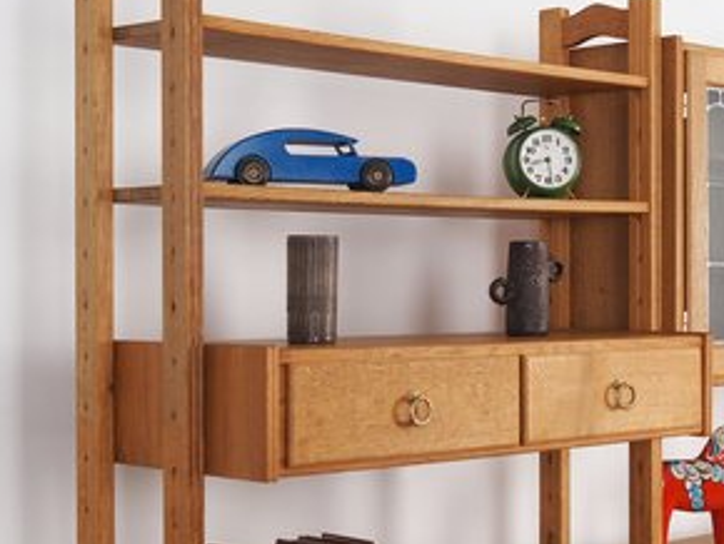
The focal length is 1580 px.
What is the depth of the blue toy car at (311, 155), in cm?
230.9
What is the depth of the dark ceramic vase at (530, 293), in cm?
258.6
